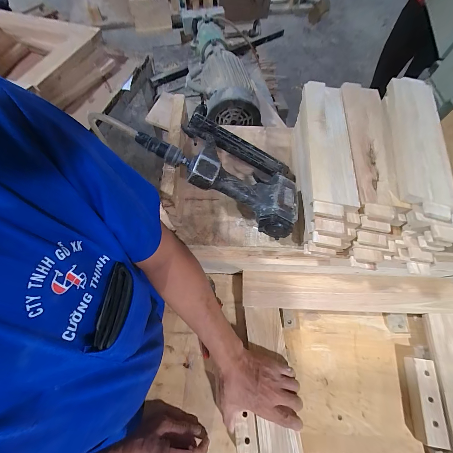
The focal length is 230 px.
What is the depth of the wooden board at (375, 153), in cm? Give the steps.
Edges: (352, 83), (385, 206)
Physical size: about 22.7 cm
Size in the image = sqrt((385 - 352)^2 + (206 - 83)^2) = 127 px
Depth = focal length * physical size / size in the image = 230 * 22.7 / 127 = 41.1 cm
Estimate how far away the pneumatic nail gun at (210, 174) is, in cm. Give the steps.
Edges: (140, 132), (284, 238)
Physical size: about 32.6 cm
Size in the image = sqrt((284 - 140)^2 + (238 - 132)^2) = 179 px
Depth = focal length * physical size / size in the image = 230 * 32.6 / 179 = 41.9 cm
